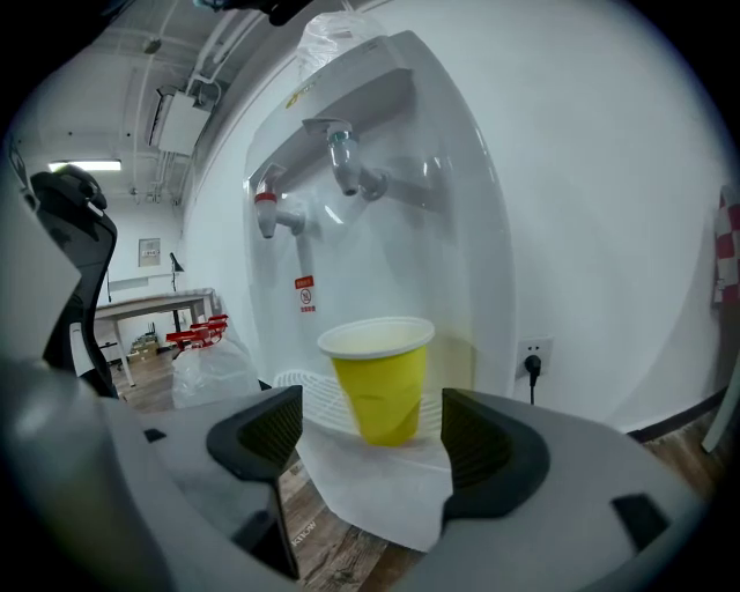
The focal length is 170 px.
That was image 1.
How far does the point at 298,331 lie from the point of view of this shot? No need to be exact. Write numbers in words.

twenty-one centimetres

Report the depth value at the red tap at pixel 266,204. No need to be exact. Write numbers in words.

fifteen centimetres

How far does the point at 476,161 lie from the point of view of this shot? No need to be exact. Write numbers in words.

eight centimetres

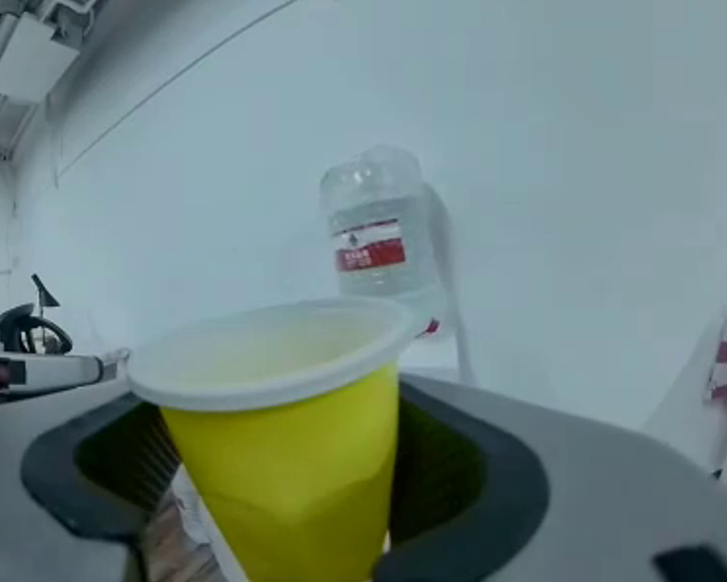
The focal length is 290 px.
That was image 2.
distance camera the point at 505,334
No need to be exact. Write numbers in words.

eighty-four centimetres

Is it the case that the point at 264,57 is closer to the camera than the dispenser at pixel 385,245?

no

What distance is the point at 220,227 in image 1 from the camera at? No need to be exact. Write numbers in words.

ninety-five centimetres

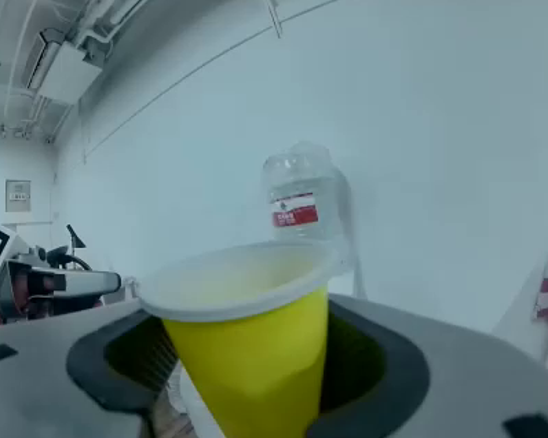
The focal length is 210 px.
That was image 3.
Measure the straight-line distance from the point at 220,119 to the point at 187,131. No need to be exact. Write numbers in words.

twenty-five centimetres

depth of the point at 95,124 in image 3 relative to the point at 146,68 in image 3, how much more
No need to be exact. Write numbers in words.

thirty-six centimetres

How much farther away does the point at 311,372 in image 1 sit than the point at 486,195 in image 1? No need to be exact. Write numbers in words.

thirteen centimetres

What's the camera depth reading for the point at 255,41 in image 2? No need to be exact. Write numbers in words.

eighty-two centimetres

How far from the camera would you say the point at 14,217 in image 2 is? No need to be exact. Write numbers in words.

one hundred seventy-one centimetres

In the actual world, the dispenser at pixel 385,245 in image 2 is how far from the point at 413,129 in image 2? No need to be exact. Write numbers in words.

forty centimetres

